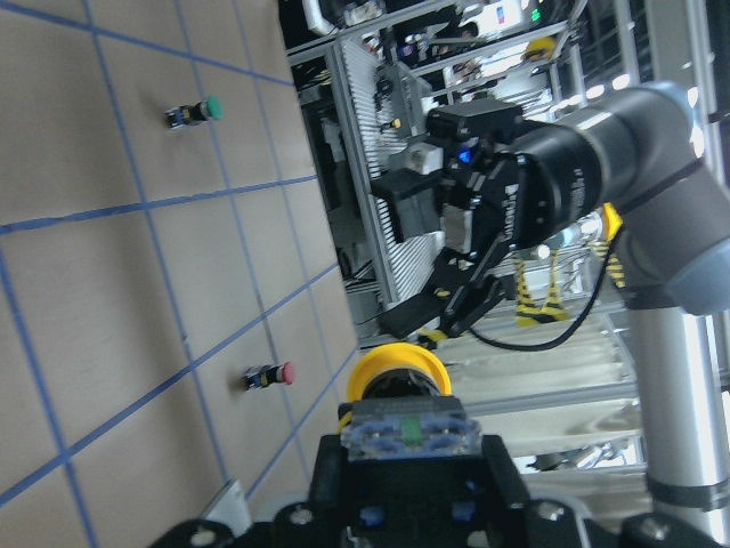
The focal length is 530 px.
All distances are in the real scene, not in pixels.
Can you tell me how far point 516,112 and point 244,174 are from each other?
2.523 ft

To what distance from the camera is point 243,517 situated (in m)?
0.801

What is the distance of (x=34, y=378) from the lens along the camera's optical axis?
1.728 feet

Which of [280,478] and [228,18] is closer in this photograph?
[280,478]

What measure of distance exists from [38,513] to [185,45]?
0.726 metres

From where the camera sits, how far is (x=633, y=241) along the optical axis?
444 millimetres

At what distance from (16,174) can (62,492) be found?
0.330 m

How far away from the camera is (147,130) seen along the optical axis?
2.487 ft

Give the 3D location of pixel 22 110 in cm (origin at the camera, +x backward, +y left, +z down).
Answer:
(-56.8, 37.3, -17.9)

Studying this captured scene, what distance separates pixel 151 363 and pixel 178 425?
0.094 metres

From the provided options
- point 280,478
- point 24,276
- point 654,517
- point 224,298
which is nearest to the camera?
point 654,517

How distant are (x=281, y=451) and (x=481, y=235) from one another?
0.738m

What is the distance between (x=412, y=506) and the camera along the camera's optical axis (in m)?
0.130

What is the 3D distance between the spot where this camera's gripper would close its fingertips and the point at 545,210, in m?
0.232

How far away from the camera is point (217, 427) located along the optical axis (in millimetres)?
789

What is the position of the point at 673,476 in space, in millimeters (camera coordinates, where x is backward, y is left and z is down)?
(-500, -290, 190)

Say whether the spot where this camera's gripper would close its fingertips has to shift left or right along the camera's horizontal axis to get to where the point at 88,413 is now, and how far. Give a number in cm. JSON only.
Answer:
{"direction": "left", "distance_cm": 31.9}

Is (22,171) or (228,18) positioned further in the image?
(228,18)

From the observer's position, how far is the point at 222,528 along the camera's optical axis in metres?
0.107

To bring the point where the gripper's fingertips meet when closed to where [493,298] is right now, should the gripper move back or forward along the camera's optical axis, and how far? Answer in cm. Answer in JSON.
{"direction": "forward", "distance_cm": 19.8}

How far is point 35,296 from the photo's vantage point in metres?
0.545

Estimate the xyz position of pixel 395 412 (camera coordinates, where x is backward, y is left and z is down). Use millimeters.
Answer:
(-147, -8, 38)

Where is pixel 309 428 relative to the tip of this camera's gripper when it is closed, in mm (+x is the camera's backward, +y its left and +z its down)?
(-908, 130, 250)

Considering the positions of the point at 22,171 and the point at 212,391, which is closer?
the point at 22,171

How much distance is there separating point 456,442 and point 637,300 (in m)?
0.419

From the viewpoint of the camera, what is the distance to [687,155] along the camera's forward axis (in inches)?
15.85

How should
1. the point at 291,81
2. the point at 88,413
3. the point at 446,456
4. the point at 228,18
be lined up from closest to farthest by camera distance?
1. the point at 446,456
2. the point at 88,413
3. the point at 228,18
4. the point at 291,81
